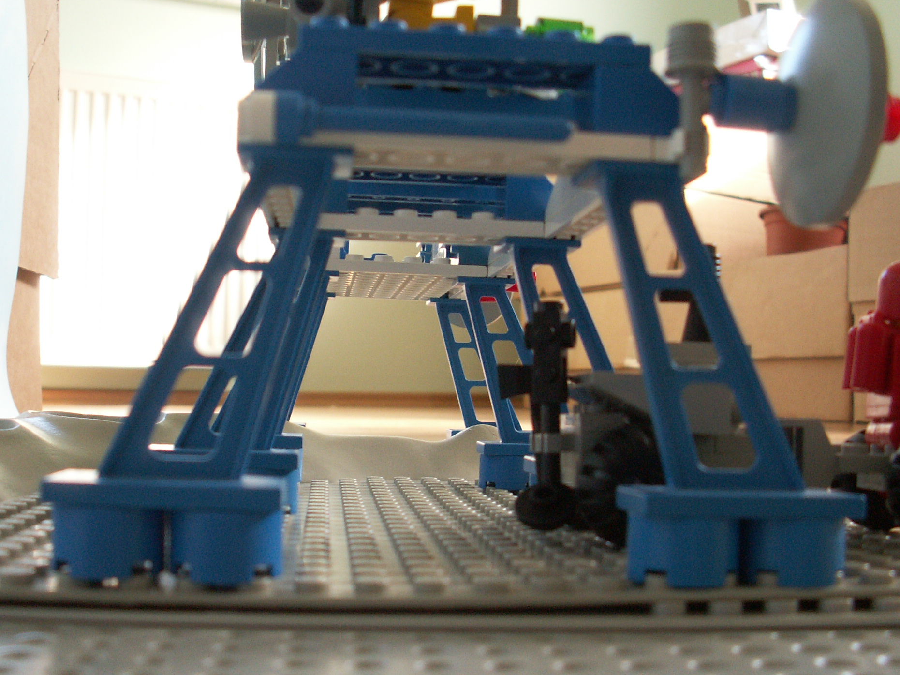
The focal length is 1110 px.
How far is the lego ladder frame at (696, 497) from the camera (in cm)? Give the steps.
Opposite edges: (675, 165), (715, 587)
Real span ≈ 6.2 cm
Apparent span = √((715 − 675)² + (587 − 165)²) = 424 px
Distance from the camera = focal length × real span ÷ apparent span = 1110 × 6.2 ÷ 424 = 16.2 cm
